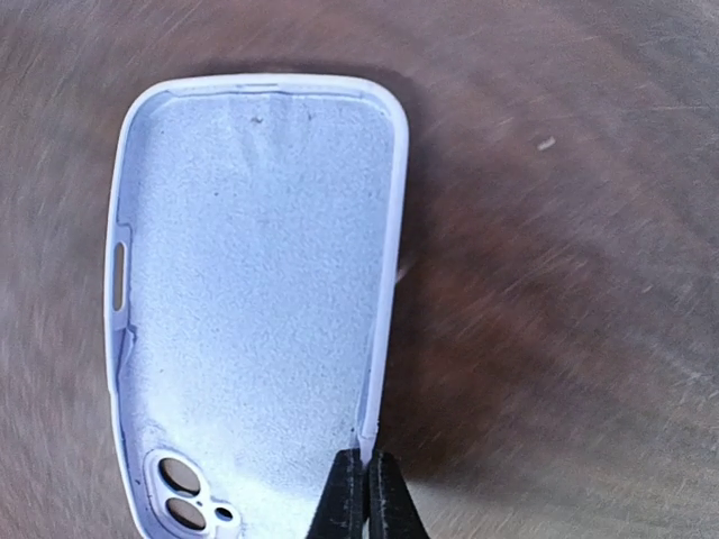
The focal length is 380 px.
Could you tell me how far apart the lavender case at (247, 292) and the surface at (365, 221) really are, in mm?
Just about 34mm.
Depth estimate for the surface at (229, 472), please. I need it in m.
Somewhere near 0.097m.
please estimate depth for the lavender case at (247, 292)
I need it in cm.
9.3cm, roughly.
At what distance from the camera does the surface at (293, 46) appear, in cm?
The depth is 9.1cm.
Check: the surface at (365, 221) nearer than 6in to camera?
yes
